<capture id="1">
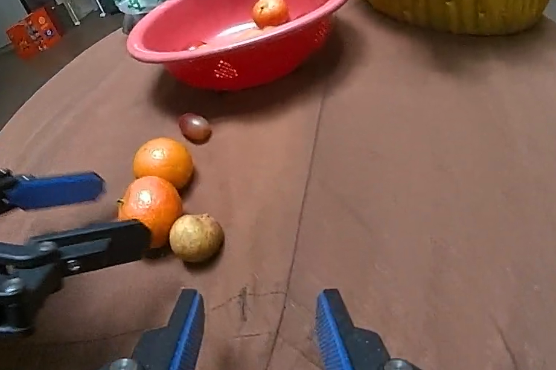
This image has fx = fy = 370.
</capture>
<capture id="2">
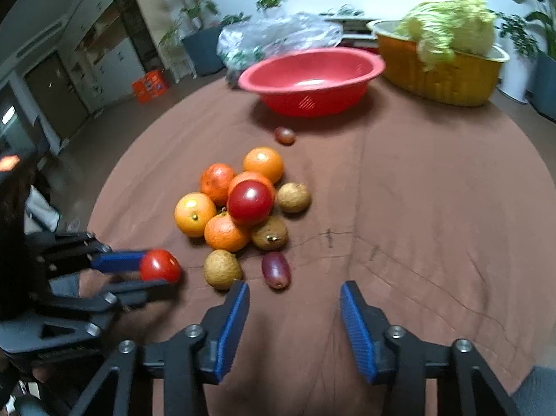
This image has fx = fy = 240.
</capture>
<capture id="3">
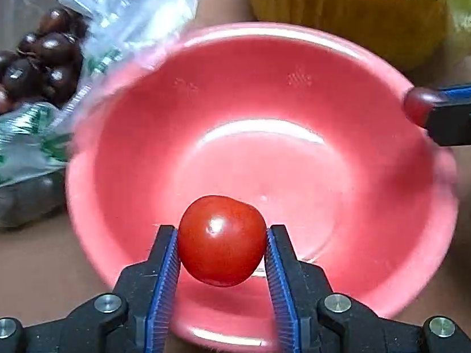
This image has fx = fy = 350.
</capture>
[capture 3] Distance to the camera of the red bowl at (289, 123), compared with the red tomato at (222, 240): farther.
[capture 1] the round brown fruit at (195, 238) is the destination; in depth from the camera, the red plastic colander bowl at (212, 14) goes closer
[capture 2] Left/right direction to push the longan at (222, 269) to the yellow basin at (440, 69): right.
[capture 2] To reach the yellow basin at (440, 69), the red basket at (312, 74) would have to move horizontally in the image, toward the right.
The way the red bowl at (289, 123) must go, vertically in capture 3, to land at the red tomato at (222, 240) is down.
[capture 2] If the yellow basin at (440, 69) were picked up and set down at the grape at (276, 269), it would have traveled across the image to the left.
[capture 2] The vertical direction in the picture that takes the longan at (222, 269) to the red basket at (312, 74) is up.
